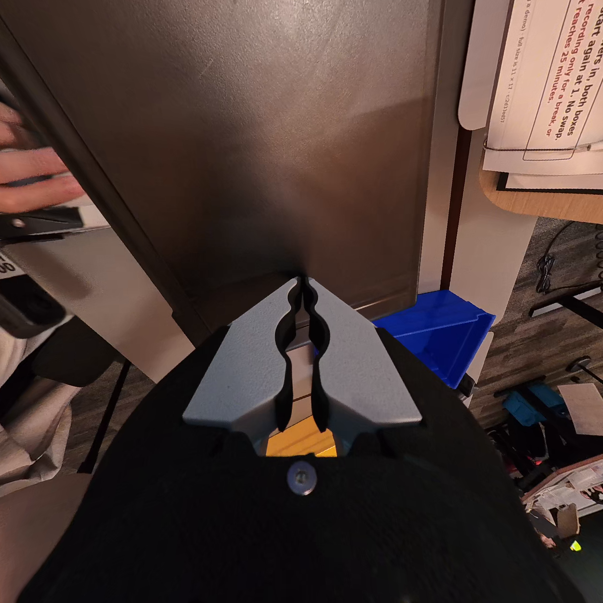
The Euclidean distance from the wooden board at 538,195 to pixel 92,130 measures 0.36 m.
Pixel 593,5 sits 0.17 m from the camera.
Looking through the camera, pixel 92,130 is about 0.09 m away.
Pixel 464,123 is at a depth of 0.32 m.
The direct distance between pixel 464,123 and pixel 86,72 works out to 0.40 m.
